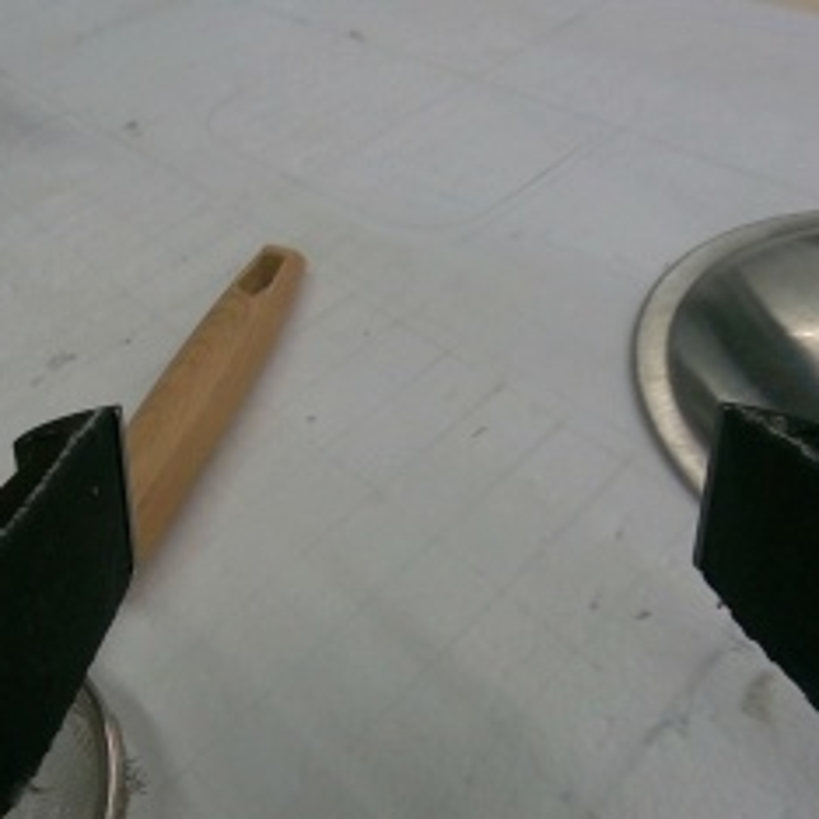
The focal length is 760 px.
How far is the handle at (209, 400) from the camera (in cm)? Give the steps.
Actual span: about 2.2 cm
Opposite edges: (163, 373), (236, 416)
Apparent span = sqrt((236 - 163)^2 + (416 - 373)^2) = 85 px
Distance from the camera = focal length * actual span / apparent span = 760 * 2.2 / 85 = 19.7 cm
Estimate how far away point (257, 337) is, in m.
0.21
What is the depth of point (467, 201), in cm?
26.3
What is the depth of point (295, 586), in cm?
17.1
